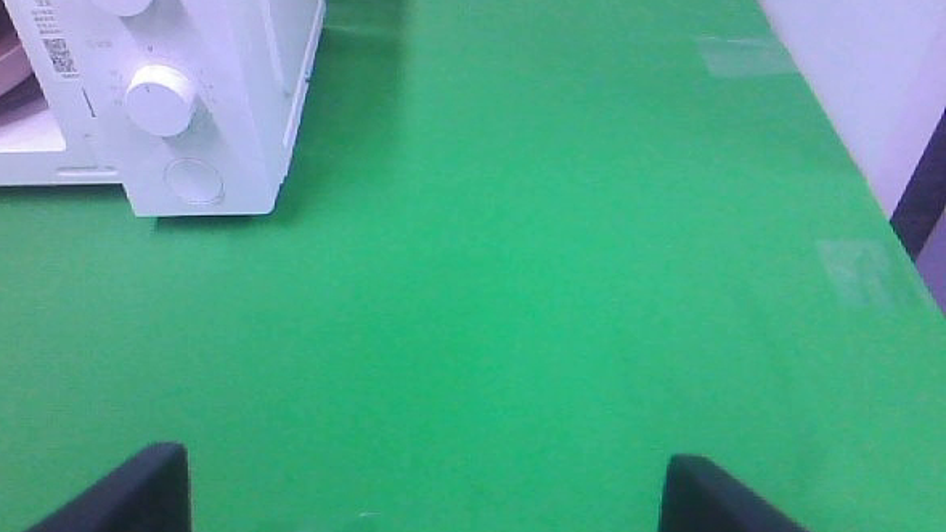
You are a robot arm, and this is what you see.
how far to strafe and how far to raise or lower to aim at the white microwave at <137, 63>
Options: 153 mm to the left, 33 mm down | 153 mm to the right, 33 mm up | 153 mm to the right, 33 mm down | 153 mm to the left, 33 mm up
153 mm to the left, 33 mm up
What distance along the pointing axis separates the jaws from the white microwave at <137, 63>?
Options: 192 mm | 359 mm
359 mm
